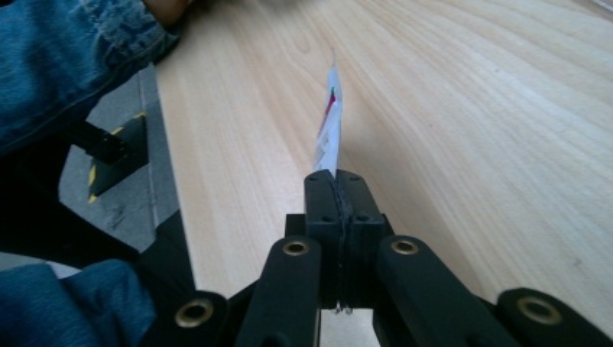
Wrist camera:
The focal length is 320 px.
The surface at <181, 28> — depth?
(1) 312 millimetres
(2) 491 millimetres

(1)

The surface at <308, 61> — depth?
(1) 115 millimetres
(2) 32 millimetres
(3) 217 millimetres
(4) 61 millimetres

(3)

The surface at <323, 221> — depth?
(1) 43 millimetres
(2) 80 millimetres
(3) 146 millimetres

(2)

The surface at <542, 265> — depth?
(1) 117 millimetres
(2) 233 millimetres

(1)

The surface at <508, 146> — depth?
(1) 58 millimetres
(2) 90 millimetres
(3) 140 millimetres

(3)

